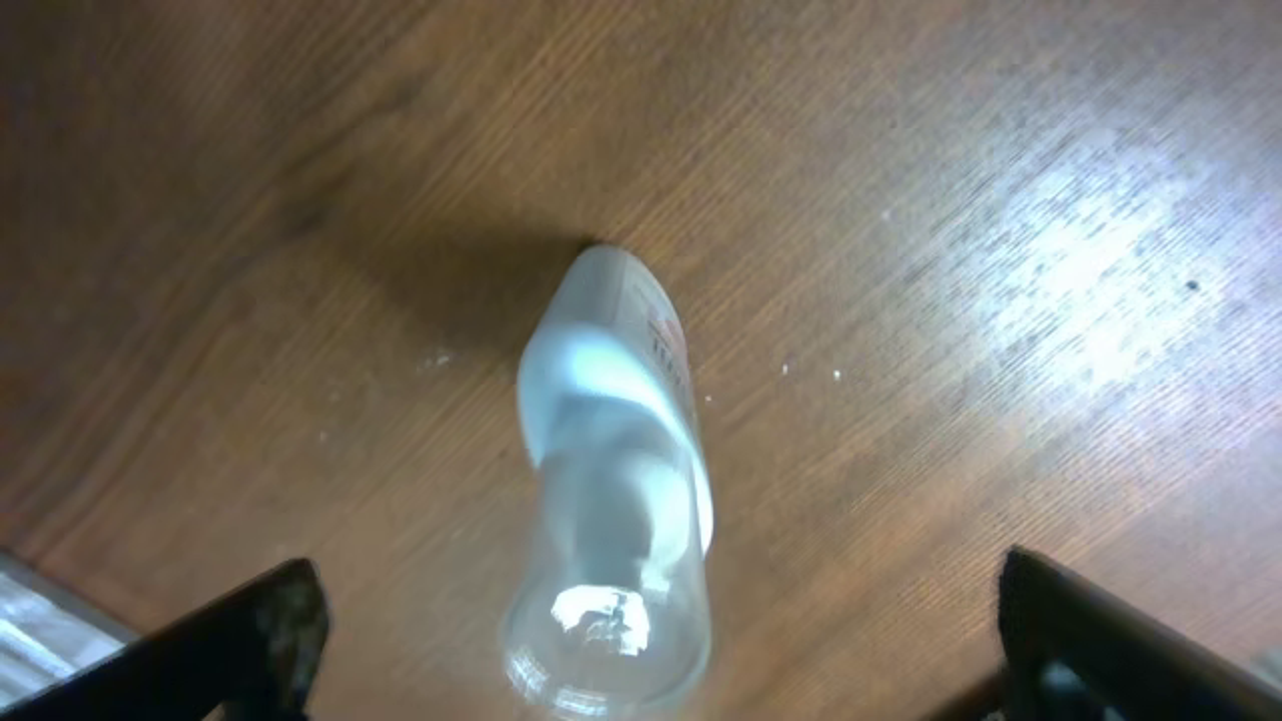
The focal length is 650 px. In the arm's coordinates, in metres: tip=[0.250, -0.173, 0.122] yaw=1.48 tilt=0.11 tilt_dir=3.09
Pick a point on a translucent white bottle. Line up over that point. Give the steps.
Translucent white bottle: at (607, 631)
Where the gripper would land: (635, 526)
Gap right in the image ≈ -0.004 m
Gap up in the image ≈ -0.012 m
Image right, in the arm's axes = (cos(yaw), sin(yaw)) = (cos(1.48), sin(1.48)) = (0.091, 0.996)
Image up, in the arm's axes = (-sin(yaw), cos(yaw)) = (-0.996, 0.091)
Move = gap right × image right + gap up × image up = -0.004 × (0.091, 0.996) + (-0.012) × (-0.996, 0.091) = (0.012, -0.005) m
New position = tip + move = (0.250, -0.173) + (0.012, -0.005) = (0.262, -0.178) m
Length of the move = √(0.012² + (-0.005)²) = 0.013 m
Lined up to begin with (within 0.02 m)? 0.013 < 0.02, so yes
